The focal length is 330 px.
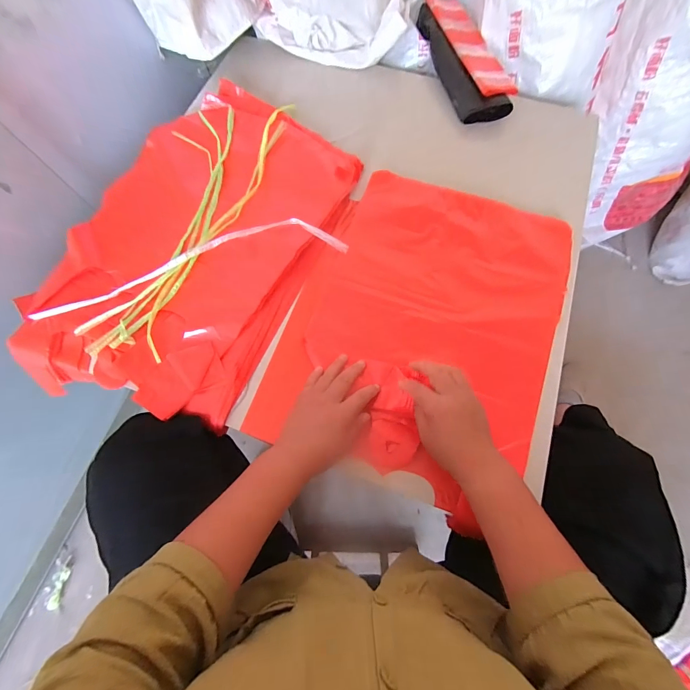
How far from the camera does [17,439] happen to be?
2.150 ft

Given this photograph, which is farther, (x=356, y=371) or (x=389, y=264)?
(x=389, y=264)

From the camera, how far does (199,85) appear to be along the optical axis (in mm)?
682

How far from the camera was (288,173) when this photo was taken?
56.6 centimetres

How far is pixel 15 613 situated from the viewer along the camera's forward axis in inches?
29.71

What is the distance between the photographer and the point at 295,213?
566 mm

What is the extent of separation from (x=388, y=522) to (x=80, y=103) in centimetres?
103.1

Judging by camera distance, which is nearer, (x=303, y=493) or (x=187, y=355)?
(x=187, y=355)

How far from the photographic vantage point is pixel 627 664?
10.17 inches

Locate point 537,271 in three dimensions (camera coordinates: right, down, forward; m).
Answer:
(0.301, -0.115, 0.515)

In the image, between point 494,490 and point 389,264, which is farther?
point 389,264

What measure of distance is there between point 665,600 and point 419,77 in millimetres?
925

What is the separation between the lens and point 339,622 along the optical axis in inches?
11.34

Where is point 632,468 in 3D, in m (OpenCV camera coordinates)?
(0.396, 0.169, 0.453)

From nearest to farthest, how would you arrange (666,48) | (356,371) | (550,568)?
1. (550,568)
2. (356,371)
3. (666,48)

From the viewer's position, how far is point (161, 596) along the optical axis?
0.27 m

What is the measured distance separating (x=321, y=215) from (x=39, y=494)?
89.7 centimetres

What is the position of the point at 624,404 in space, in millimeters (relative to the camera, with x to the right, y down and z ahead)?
(802, 170, 944)

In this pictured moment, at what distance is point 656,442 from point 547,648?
0.91 m

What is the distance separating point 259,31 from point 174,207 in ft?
1.42

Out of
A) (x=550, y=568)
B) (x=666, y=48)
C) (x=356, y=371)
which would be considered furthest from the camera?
(x=666, y=48)

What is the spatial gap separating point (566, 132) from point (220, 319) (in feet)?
2.25

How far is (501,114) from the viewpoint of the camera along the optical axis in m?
0.62
